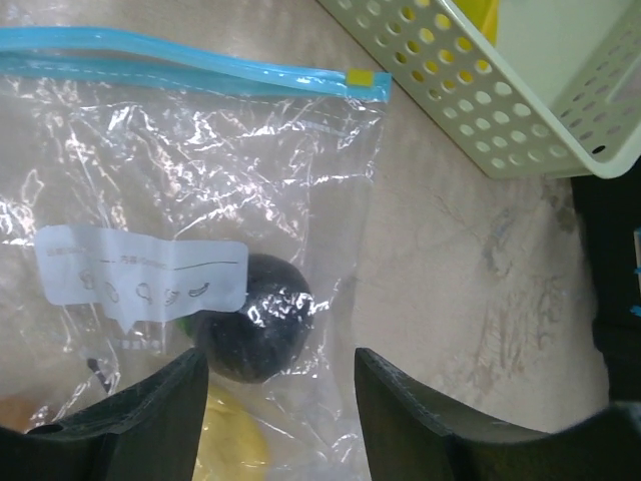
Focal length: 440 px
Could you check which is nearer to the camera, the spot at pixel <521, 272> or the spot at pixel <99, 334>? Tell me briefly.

The spot at pixel <99, 334>, I think.

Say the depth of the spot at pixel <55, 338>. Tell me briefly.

22.2 centimetres from the camera.

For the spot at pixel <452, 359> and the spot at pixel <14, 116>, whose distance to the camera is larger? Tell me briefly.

The spot at pixel <452, 359> is more distant.

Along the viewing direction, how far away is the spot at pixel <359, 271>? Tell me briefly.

27.6 centimetres, roughly.

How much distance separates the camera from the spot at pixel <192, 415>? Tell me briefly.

The camera is 11.5 centimetres from the spot at pixel <192, 415>.

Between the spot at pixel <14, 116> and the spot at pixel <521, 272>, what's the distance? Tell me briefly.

My estimate is 32.8 centimetres.

